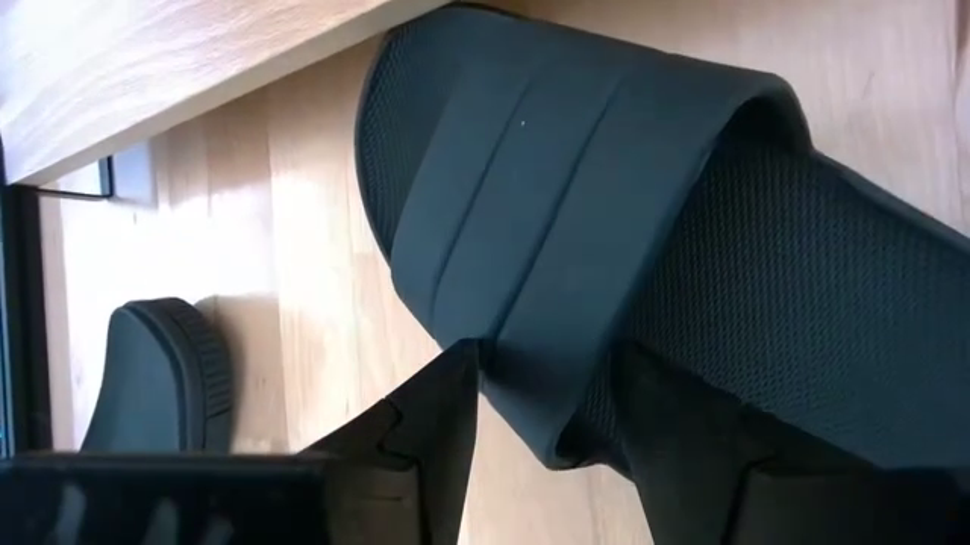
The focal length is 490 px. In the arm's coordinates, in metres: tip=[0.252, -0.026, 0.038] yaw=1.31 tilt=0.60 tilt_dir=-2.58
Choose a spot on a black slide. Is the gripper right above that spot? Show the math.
Black slide: at (162, 409)
Where the gripper would land: (535, 362)
Offset right in the image ≈ -0.206 m
Offset up in the image ≈ -0.037 m
Image right, in the arm's axes = (cos(yaw), sin(yaw)) = (cos(1.31), sin(1.31)) = (0.258, 0.966)
Image up, in the arm's axes = (-sin(yaw), cos(yaw)) = (-0.966, 0.258)
Move = offset right × image right + offset up × image up = -0.206 × (0.258, 0.966) + (-0.037) × (-0.966, 0.258) = (-0.017, -0.209) m
Goal = tip + move = (0.252, -0.026) + (-0.017, -0.209) = (0.235, -0.235) m
Length of the move = √((-0.017)² + (-0.209)²) = 0.210 m
Lined up (within 0.02 m)? 0.210 ≥ 0.02, so no
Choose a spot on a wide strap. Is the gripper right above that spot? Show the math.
Wide strap: at (584, 120)
Where the gripper would land: (535, 362)
Offset right in the image ≈ 0.012 m
Offset up in the image ≈ 0.054 m
Image right, in the arm's axes = (cos(yaw), sin(yaw)) = (cos(1.31), sin(1.31)) = (0.258, 0.966)
Image up, in the arm's axes = (-sin(yaw), cos(yaw)) = (-0.966, 0.258)
Move = offset right × image right + offset up × image up = 0.012 × (0.258, 0.966) + 0.054 × (-0.966, 0.258) = (-0.049, 0.026) m
Goal = tip + move = (0.252, -0.026) + (-0.049, 0.026) = (0.203, 0.000) m
Length of the move = √((-0.049)² + 0.026²) = 0.055 m
Lined up (within 0.02 m)? 0.055 ≥ 0.02, so no
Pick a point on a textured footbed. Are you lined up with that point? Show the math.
Textured footbed: at (804, 297)
Where the gripper would land: (535, 362)
Offset right in the image ≈ 0.054 m
Offset up in the image ≈ 0.013 m
Image right, in the arm's axes = (cos(yaw), sin(yaw)) = (cos(1.31), sin(1.31)) = (0.258, 0.966)
Image up, in the arm's axes = (-sin(yaw), cos(yaw)) = (-0.966, 0.258)
Move = offset right × image right + offset up × image up = 0.054 × (0.258, 0.966) + 0.013 × (-0.966, 0.258) = (0.001, 0.056) m
Goal = tip + move = (0.252, -0.026) + (0.001, 0.056) = (0.253, 0.030) m
Length of the move = √(0.001² + 0.056²) = 0.056 m
Lined up (within 0.02 m)? 0.056 ≥ 0.02, so no
